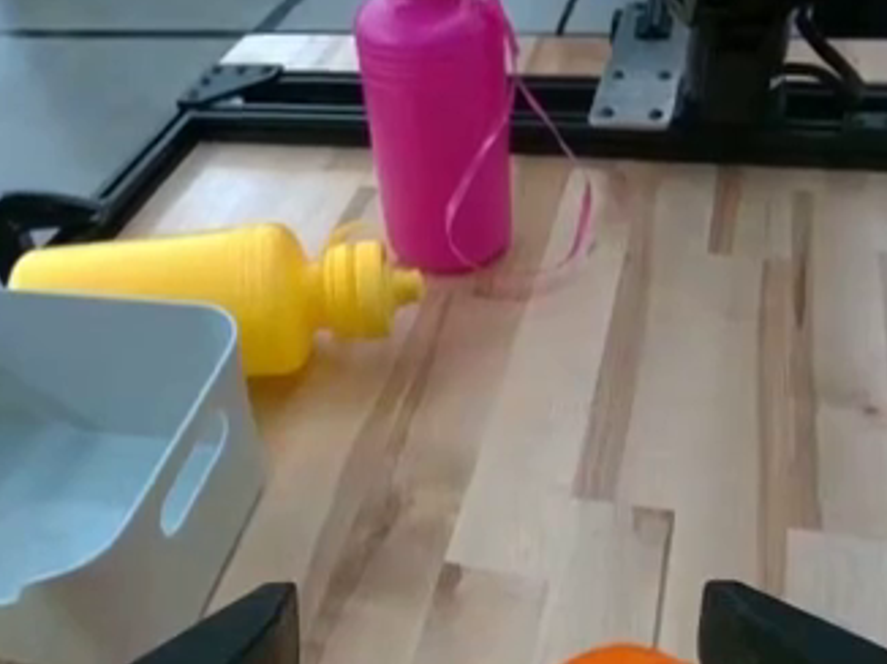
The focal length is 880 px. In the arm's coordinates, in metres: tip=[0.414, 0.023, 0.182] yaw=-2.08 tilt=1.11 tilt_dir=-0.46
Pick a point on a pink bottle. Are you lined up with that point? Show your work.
Pink bottle: pixel (431, 39)
Spot straight below the gripper: below the picture
Offset right in the picture ~ -0.014 m
Offset up in the picture ~ 0.351 m
Picture right, in the arm's axes = (cos(yaw), sin(yaw)) = (cos(-2.08), sin(-2.08)) = (-0.487, -0.873)
Picture up, in the arm's axes = (-sin(yaw), cos(yaw)) = (0.873, -0.487)
Move = offset right * picture right + offset up * picture up = -0.014 * (-0.487, -0.873) + 0.351 * (0.873, -0.487) = (0.313, -0.159) m
Target = tip + move = (0.414, 0.023) + (0.313, -0.159) = (0.727, -0.136) m
Length of the move = sqrt(0.313**2 + (-0.159)**2) = 0.351 m
Lined up (within 0.02 m)? 0.351 >= 0.02, so no
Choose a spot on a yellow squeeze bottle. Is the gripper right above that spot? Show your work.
Yellow squeeze bottle: pixel (243, 270)
Spot straight below the gripper: below the picture
Offset right in the picture ~ -0.108 m
Offset up in the picture ~ 0.282 m
Picture right, in the arm's axes = (cos(yaw), sin(yaw)) = (cos(-2.08), sin(-2.08)) = (-0.487, -0.873)
Picture up, in the arm's axes = (-sin(yaw), cos(yaw)) = (0.873, -0.487)
Move = offset right * picture right + offset up * picture up = -0.108 * (-0.487, -0.873) + 0.282 * (0.873, -0.487) = (0.299, -0.043) m
Target = tip + move = (0.414, 0.023) + (0.299, -0.043) = (0.713, -0.020) m
Length of the move = sqrt(0.299**2 + (-0.043)**2) = 0.302 m
Lined up (within 0.02 m)? 0.302 >= 0.02, so no
